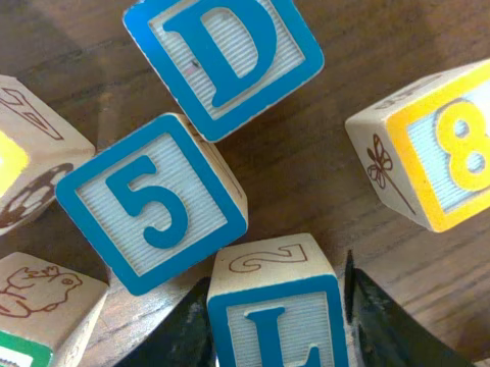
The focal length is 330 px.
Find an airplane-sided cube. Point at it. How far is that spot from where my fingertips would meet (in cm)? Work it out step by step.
Where the fingertips would meet: at (273, 303), depth: about 9.5 cm
Airplane-sided cube: at (274, 301), depth: about 7.1 cm
Forward = object depth - fingertip depth = 7.1 - 9.5 = -2.4 cm
Right of the fingertips: about 0.0 cm
Down from the fingertips: about -0.9 cm
Total distance = sqrt(forward^2 + right^2 + down^2) = sqrt((-2.4)^2 + 0.0^2 + (-0.9)^2) = 2.6 cm
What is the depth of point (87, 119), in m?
0.093
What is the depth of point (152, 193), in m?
0.067
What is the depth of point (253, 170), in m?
0.101
